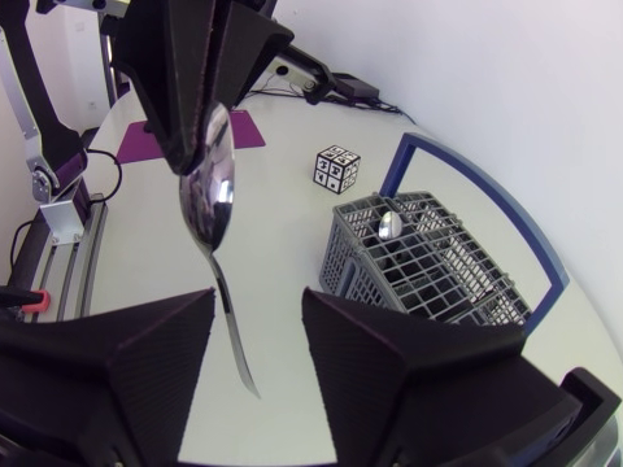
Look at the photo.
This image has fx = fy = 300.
The range from the camera to the spot at (94, 105) is 2011 millimetres.
Checking the small white cube located at (338, 166) against the spoon located at (210, 195), the one with less depth is the spoon.
The pale counter located at (274, 195) has a depth from the camera of 512 millimetres.
The distance between the lens and the spot at (422, 108) is 866 millimetres.
Along the camera's viewing axis, the spot at (205, 142) is 75 millimetres out.
The distance from the camera to the spot at (475, 219) is 548 millimetres.
